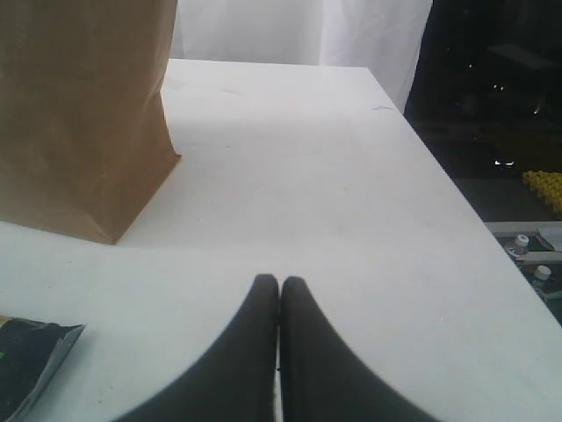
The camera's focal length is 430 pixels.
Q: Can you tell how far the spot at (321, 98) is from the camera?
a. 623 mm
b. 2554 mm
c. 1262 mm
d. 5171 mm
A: a
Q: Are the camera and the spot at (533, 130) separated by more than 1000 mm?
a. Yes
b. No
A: a
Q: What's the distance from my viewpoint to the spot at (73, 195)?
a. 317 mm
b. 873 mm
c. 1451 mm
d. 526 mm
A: a
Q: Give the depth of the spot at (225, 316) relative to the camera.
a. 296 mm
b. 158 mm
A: a
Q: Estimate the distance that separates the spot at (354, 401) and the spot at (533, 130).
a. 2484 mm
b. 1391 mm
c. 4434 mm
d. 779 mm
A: a
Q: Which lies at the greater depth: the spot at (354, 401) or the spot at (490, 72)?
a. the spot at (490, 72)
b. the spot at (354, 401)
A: a
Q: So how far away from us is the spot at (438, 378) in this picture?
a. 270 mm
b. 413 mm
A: a
